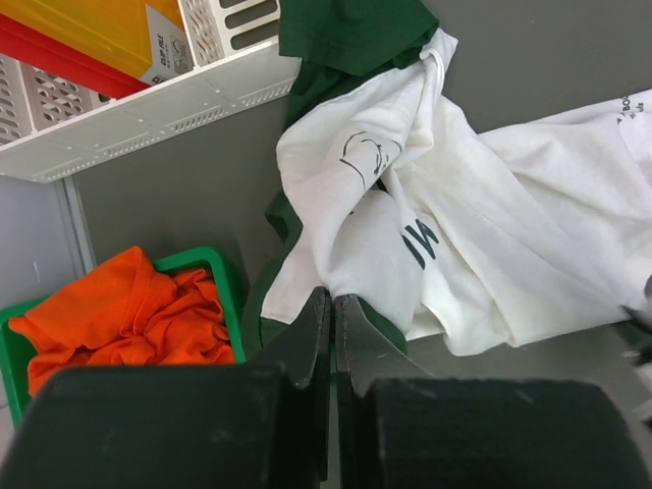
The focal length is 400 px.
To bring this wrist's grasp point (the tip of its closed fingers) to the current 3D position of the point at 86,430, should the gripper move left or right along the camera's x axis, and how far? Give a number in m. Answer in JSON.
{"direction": "left", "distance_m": 0.020}

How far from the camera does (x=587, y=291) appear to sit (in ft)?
1.038

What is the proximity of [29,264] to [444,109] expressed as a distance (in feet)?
1.503

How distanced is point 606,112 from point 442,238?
0.640 feet

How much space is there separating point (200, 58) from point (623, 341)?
17.49 inches

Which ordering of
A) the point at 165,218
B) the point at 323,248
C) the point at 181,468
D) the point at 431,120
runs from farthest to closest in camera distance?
the point at 165,218, the point at 431,120, the point at 323,248, the point at 181,468

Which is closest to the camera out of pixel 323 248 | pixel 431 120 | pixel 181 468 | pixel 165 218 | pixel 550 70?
pixel 181 468

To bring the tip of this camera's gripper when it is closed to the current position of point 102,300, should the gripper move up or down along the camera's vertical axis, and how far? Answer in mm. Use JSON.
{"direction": "down", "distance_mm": 27}

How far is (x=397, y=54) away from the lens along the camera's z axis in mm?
351

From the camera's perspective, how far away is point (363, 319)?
0.108m

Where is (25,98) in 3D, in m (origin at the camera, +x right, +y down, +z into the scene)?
(-0.337, -0.162, 0.434)

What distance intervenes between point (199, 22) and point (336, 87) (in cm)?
13.8

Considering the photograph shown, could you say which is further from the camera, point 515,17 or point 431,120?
point 515,17

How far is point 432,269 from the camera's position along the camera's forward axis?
0.963ft

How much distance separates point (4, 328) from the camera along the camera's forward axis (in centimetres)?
37.7

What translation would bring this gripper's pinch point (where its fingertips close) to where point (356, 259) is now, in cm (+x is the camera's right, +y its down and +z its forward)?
(0.8, -1.4, 0.2)

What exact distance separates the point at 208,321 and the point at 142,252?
8.8 cm

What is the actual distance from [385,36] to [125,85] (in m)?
0.223

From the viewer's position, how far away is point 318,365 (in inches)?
3.06

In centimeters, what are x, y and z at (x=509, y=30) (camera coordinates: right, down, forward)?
(16.7, -20.1, 36.8)

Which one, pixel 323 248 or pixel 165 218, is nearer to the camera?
pixel 323 248

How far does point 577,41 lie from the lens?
35.8 centimetres

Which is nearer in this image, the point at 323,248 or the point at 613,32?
the point at 323,248

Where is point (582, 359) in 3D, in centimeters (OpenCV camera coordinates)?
(22.5, 10.2, 35.4)

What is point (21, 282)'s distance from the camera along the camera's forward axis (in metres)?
0.418

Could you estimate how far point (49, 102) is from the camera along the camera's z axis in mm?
435

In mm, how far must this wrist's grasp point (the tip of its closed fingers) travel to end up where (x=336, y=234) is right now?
27
